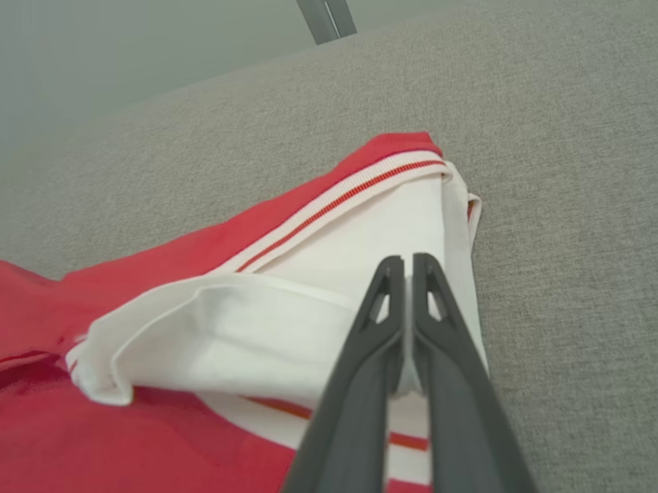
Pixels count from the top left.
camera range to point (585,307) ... 140 millimeters
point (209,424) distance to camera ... 162 millimeters
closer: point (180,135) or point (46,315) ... Point (46,315)
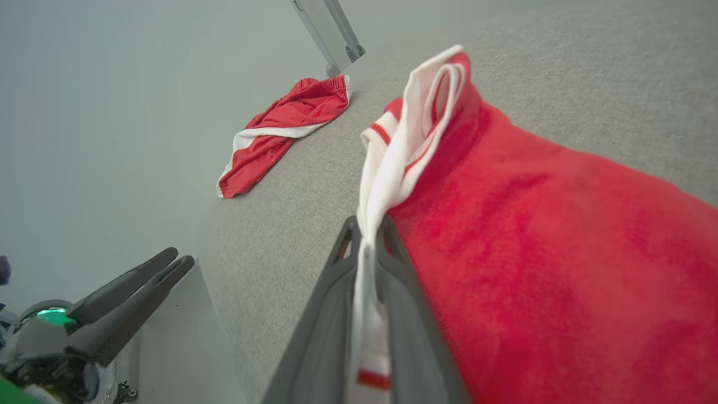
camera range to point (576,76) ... 186 millimeters
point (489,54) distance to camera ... 270 millimeters
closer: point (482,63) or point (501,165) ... Point (501,165)
